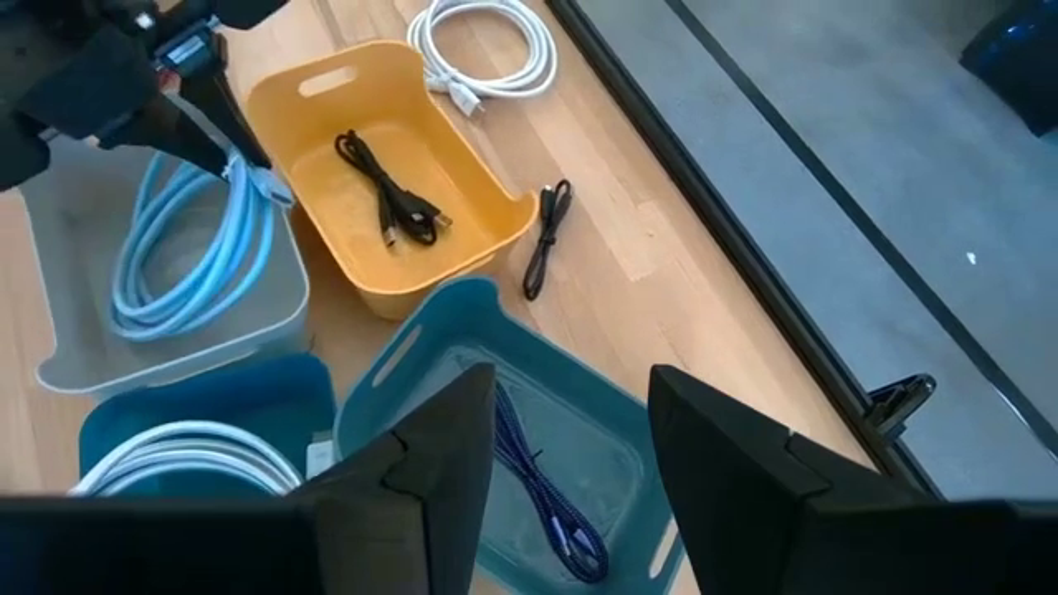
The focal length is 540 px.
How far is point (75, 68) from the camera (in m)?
0.241
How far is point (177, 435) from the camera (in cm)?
28.8
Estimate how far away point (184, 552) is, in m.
0.034
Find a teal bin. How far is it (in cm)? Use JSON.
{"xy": [586, 422], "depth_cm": 39.4}
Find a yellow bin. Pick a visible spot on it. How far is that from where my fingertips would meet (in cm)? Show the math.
Where the fingertips would meet: pixel (578, 387), depth ≈ 10.9 cm
Yellow bin: pixel (357, 90), depth ≈ 44.1 cm
Ahead = object depth - fingertip depth = 44.1 - 10.9 = 33.2 cm
Right of the fingertips ≈ -14.9 cm
Down from the fingertips ≈ -18.8 cm
Distance = √(ahead² + right² + down²) = √(33.2² + (-14.9)² + (-18.8)²) = 41.0 cm
